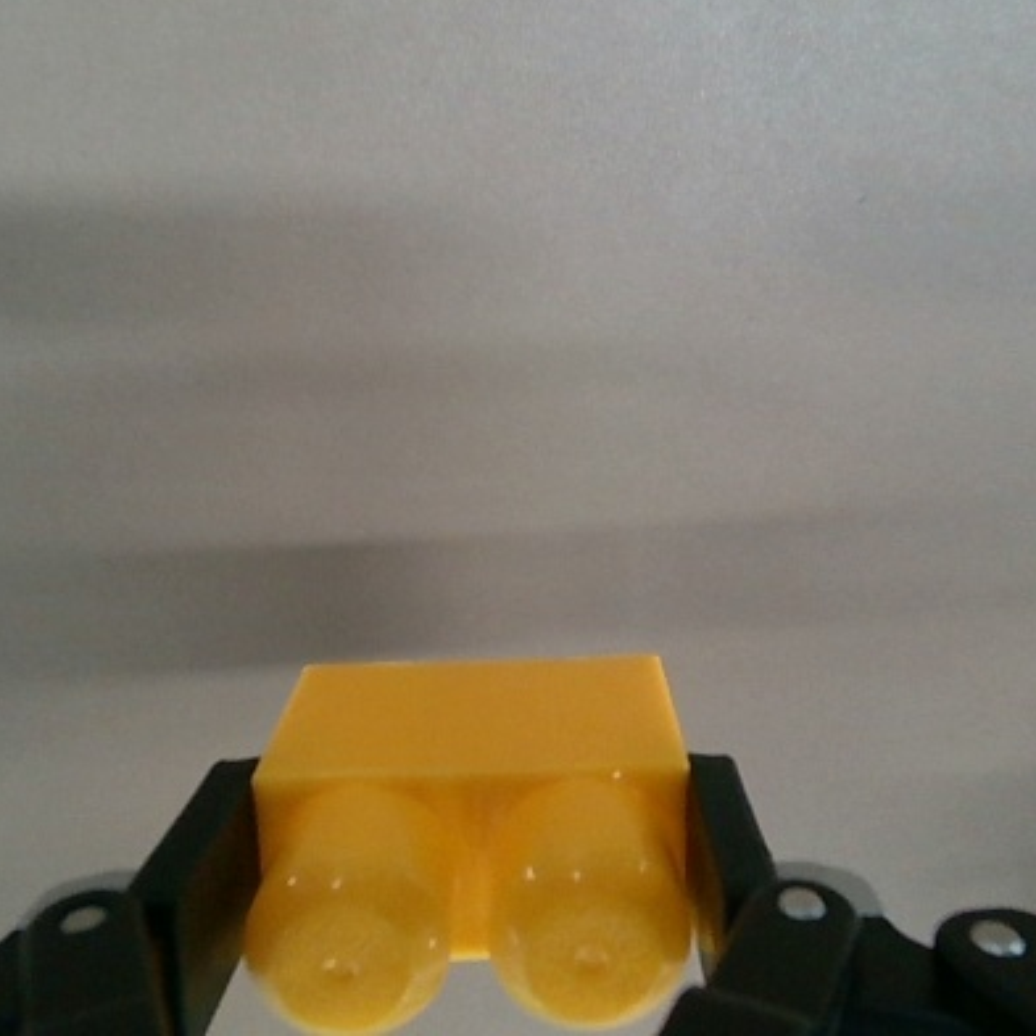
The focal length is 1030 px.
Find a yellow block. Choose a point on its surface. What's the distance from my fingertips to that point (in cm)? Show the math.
Where the fingertips would meet: pixel (476, 801), depth ≈ 16.4 cm
Yellow block: pixel (475, 760), depth ≈ 14.8 cm
Forward = object depth − fingertip depth = 14.8 − 16.4 = -1.6 cm
Right of the fingertips ≈ 0.1 cm
Down from the fingertips ≈ -1.2 cm
Straight-line distance = √(forward² + right² + down²) = √((-1.6)² + 0.1² + (-1.2)²) = 2.0 cm
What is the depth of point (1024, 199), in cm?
27.4
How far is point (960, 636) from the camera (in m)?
0.307
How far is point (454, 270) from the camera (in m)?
0.258
